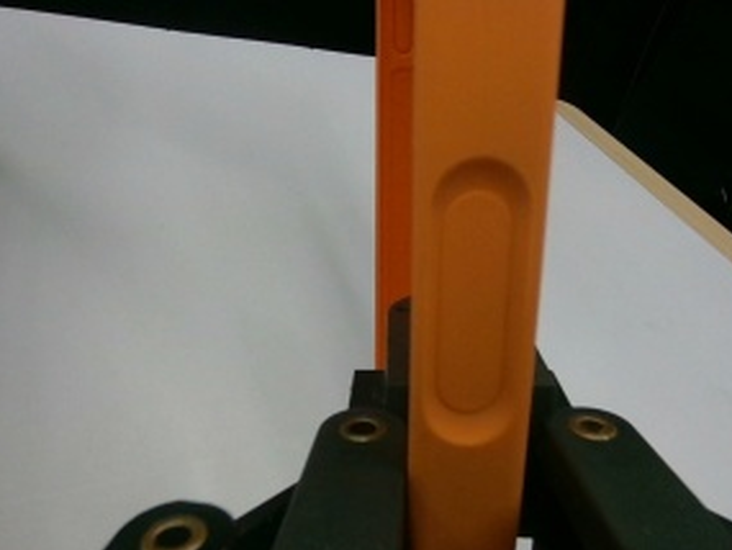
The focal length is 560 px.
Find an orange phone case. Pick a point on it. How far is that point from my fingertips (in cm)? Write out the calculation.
Where the fingertips would meet: pixel (443, 340), depth ≈ 11.2 cm
Orange phone case: pixel (486, 83), depth ≈ 5.2 cm
Ahead = object depth - fingertip depth = 5.2 - 11.2 = -6.0 cm
Right of the fingertips ≈ -0.1 cm
Down from the fingertips ≈ -2.7 cm
Total distance = √(ahead² + right² + down²) = √((-6.0)² + (-0.1)² + (-2.7)²) = 6.6 cm
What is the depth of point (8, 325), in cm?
21.9
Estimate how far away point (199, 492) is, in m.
0.191
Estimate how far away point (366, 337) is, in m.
0.266
